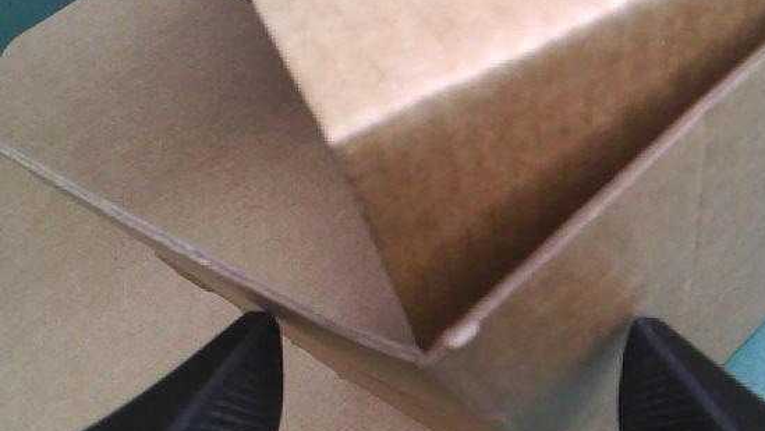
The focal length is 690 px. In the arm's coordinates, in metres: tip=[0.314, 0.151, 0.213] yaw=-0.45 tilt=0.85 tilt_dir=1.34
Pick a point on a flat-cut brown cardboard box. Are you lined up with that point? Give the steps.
Flat-cut brown cardboard box: pixel (590, 96)
Spot straight below the gripper: (451, 363)
Gap right in the image ≈ 0.028 m
Gap up in the image ≈ 0.025 m
Image right, in the arm's axes = (cos(yaw), sin(yaw)) = (cos(-0.45), sin(-0.45)) = (0.900, -0.435)
Image up, in the arm's axes = (-sin(yaw), cos(yaw)) = (0.435, 0.900)
Move = gap right · image right + gap up · image up = 0.028 · (0.900, -0.435) + 0.025 · (0.435, 0.900) = (0.036, 0.010) m
New position = tip + move = (0.314, 0.151) + (0.036, 0.010) = (0.350, 0.161) m
Length of the move = √(0.036² + 0.010²) = 0.037 m
Lined up (within 0.02 m)? 0.037 ≥ 0.02, so no
